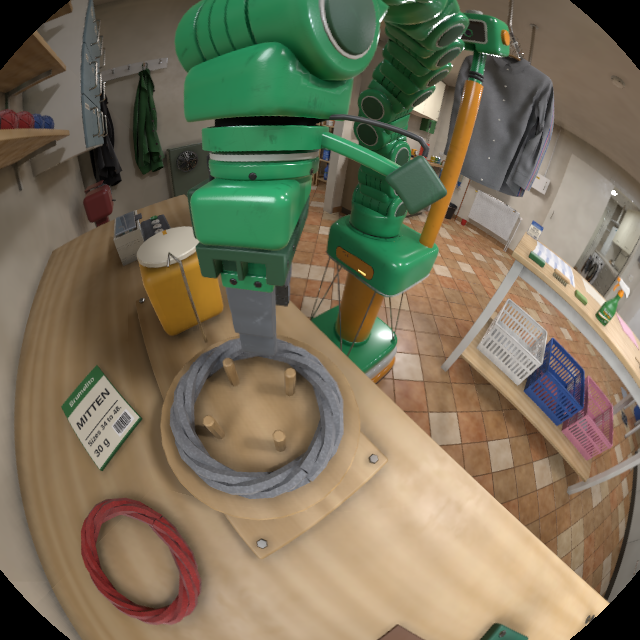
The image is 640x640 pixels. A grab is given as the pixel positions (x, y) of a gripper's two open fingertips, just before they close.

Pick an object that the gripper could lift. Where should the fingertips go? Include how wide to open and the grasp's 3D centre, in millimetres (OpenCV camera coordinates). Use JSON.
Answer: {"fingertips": [[111, 491], [122, 525]], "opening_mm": 45, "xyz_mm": [-234, 217, 149]}

